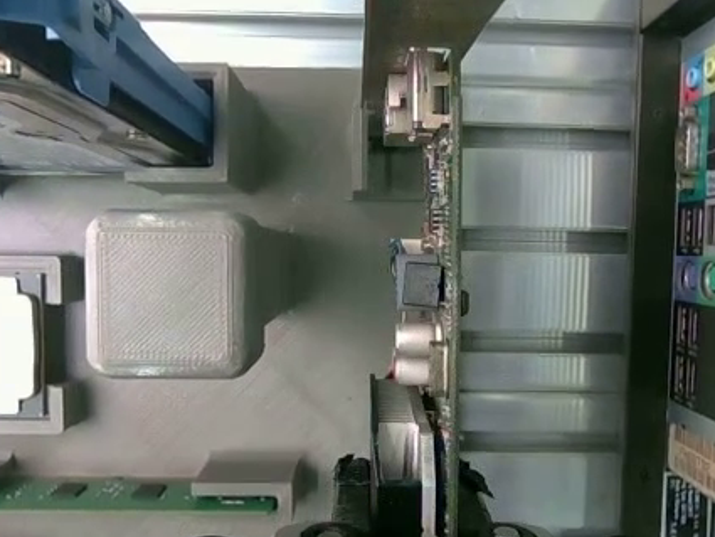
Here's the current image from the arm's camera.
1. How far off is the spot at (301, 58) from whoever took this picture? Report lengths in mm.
256 millimetres from the camera.
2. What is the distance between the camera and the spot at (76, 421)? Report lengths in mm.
It's roughly 251 millimetres from the lens.
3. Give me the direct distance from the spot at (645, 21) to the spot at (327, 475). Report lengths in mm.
Just about 204 millimetres.
